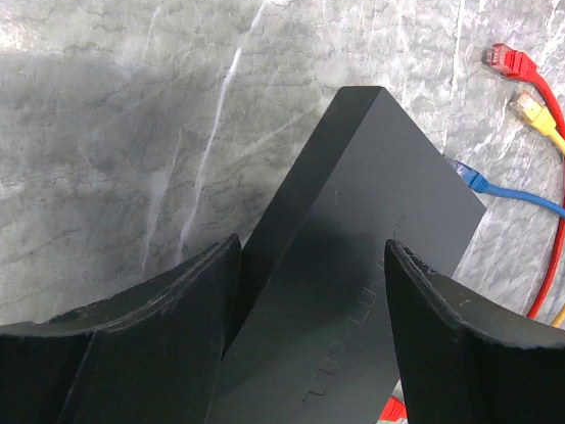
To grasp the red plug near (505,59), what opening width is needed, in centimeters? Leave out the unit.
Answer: 1.4
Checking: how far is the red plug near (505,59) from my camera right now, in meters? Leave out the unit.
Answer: 0.220
